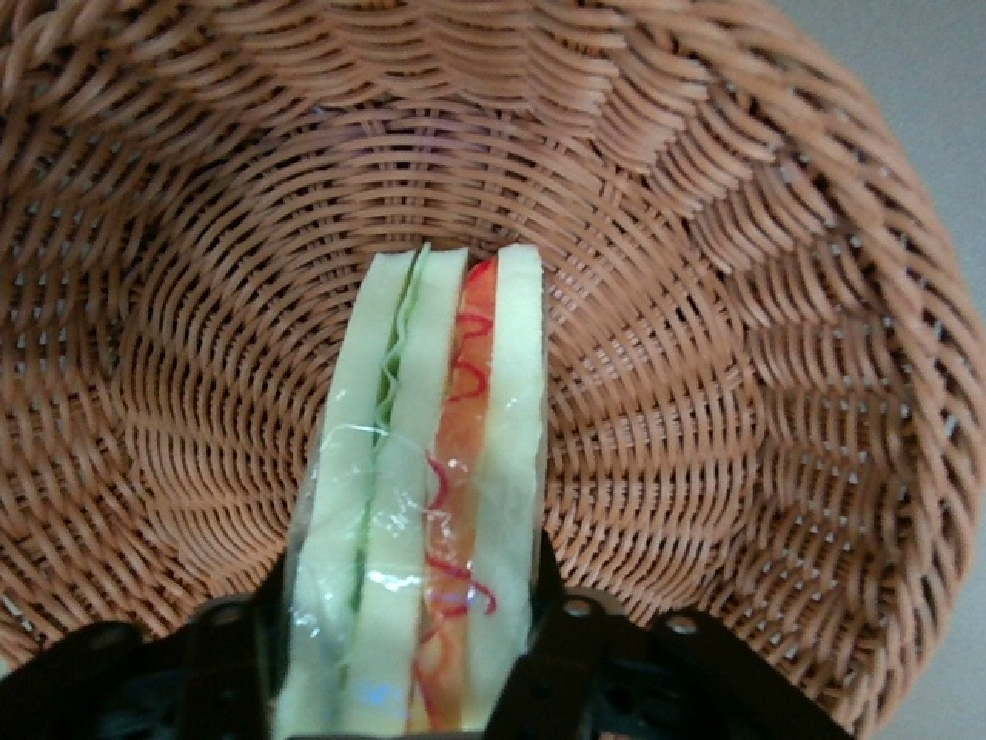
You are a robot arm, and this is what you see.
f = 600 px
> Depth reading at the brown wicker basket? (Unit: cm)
17 centimetres
